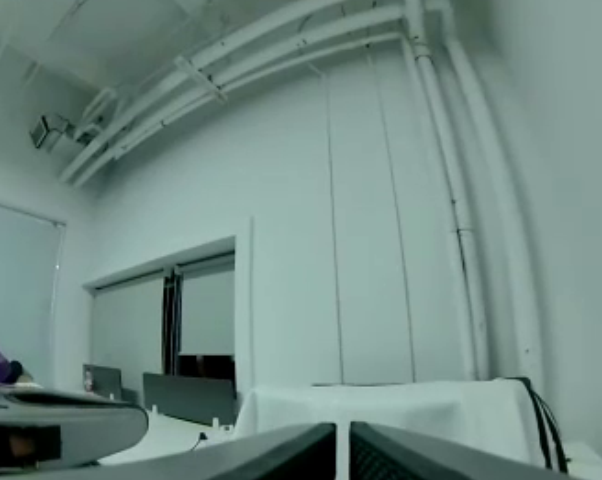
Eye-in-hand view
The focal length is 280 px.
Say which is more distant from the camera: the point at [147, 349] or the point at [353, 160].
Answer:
The point at [147, 349].
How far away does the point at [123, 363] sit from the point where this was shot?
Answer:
2.03 meters.
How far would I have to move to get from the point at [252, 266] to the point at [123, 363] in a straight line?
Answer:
1.63 meters.
